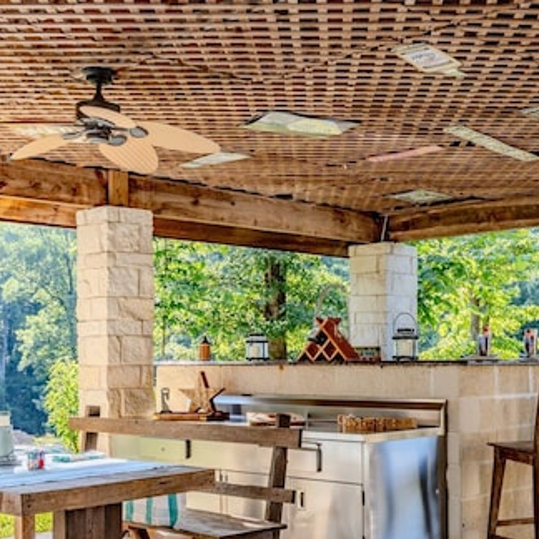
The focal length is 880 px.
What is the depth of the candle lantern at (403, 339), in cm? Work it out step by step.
Endpoints: (405, 312), (405, 360)
Actual size ≈ 36.9 cm
Size in pixels = 360 - 312 = 48 px
Depth = focal length * actual size / size in pixels = 880 * 36.9 / 48 = 676.5 cm
